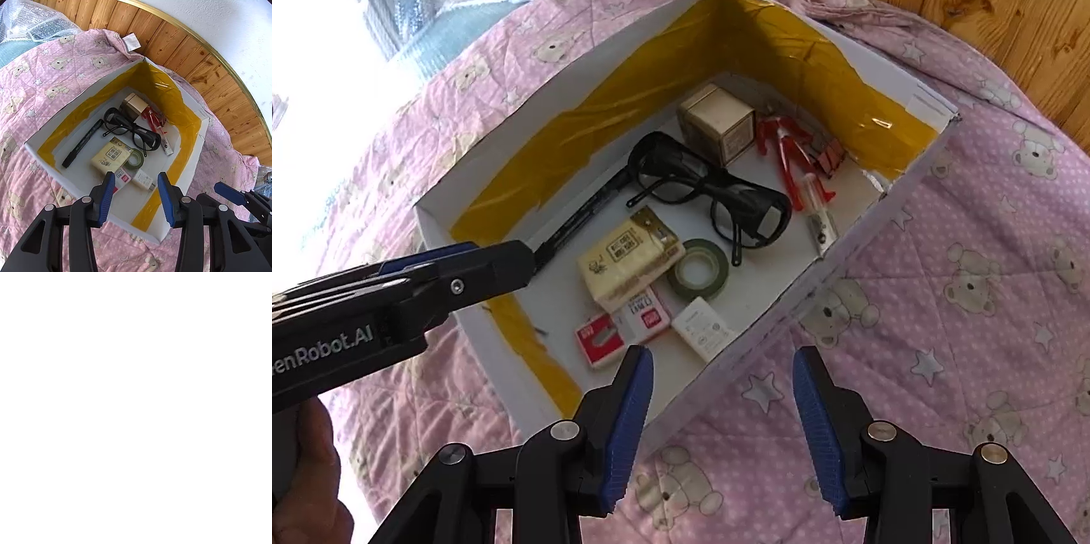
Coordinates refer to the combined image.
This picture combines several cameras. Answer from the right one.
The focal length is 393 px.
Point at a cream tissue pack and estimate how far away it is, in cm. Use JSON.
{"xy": [626, 260], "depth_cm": 27.6}
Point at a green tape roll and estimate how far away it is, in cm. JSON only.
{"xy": [699, 269], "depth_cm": 30.2}
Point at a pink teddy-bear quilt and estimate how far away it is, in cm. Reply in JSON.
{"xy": [1010, 291], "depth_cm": 27.2}
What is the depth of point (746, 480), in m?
0.244
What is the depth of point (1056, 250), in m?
0.269
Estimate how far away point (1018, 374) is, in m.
0.245
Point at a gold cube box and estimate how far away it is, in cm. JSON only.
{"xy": [718, 123], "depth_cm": 30.0}
